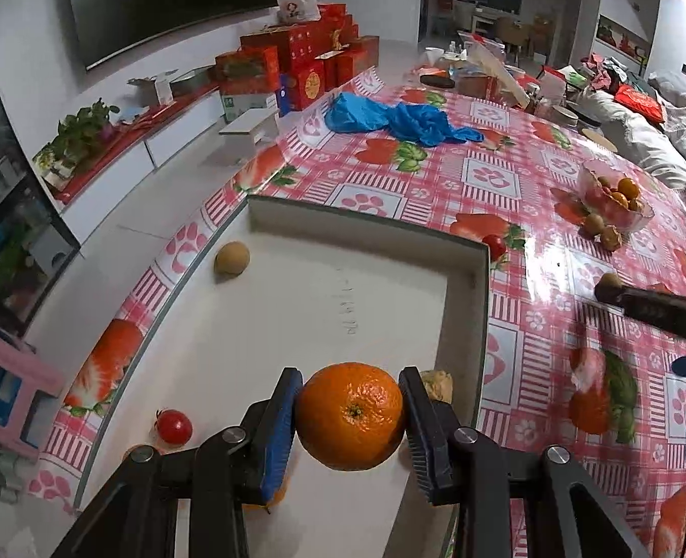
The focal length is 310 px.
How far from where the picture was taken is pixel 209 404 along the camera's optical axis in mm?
184

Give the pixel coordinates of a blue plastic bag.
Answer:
(398, 121)

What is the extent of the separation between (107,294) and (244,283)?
1059 millimetres

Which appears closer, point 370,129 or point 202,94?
point 370,129

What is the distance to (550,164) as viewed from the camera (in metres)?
0.379

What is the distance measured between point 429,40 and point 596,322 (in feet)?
16.338

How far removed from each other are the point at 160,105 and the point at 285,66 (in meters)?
0.775

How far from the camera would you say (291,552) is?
12.6cm

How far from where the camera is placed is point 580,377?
0.607ft

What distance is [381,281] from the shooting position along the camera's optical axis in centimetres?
24.3

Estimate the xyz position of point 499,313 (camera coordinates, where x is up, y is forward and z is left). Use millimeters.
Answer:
(-26, 226, -124)

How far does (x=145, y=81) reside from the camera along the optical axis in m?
1.177

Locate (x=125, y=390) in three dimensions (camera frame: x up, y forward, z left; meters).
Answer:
(-0.070, 0.159, 0.143)

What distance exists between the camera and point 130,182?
1205 mm

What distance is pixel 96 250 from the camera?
3.501 ft

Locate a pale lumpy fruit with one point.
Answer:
[437,386]

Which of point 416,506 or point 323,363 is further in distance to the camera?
point 323,363

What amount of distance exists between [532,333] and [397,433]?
18.2cm

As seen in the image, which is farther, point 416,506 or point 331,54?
point 331,54

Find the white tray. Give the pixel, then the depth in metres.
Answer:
[372, 233], 0.250 metres

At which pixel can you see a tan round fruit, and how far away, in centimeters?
(232, 260), 23.9 centimeters

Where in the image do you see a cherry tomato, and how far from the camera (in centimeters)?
(174,426), 15.6 centimeters
